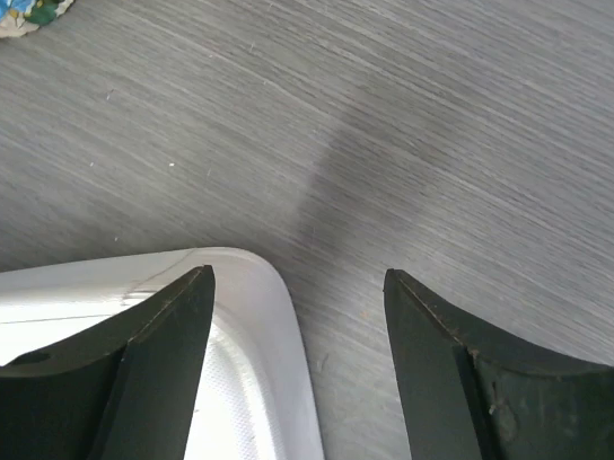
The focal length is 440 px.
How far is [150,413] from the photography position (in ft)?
0.304

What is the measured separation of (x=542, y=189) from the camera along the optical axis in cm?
23.1

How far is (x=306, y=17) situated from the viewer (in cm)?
23.2

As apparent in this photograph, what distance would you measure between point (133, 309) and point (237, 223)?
0.500 ft

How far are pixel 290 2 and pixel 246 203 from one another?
0.110m

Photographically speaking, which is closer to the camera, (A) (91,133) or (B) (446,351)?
(B) (446,351)

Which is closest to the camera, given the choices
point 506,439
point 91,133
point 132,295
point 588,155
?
point 506,439

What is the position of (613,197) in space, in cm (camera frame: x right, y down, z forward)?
(15.8, -1.7, 22.7)

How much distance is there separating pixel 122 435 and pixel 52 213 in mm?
232

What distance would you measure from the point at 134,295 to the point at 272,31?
0.509 feet

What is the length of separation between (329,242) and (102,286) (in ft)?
0.394

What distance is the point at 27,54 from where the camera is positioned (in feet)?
0.836

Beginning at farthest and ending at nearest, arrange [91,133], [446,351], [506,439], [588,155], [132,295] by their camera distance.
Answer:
[91,133] → [588,155] → [132,295] → [446,351] → [506,439]

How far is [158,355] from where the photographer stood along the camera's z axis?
97 mm

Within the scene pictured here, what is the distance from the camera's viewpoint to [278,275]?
249 mm

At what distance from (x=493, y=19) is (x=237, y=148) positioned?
14.9 cm

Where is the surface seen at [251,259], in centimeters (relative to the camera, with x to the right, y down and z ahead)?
(-2.9, 1.5, 22.7)

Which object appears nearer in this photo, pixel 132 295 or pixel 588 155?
pixel 132 295

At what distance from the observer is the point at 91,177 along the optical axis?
0.262m

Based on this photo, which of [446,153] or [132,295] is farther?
[446,153]

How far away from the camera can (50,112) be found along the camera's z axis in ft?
0.849

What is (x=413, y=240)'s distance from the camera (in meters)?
0.243

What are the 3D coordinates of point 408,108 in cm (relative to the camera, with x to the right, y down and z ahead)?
(5.3, -6.4, 23.3)
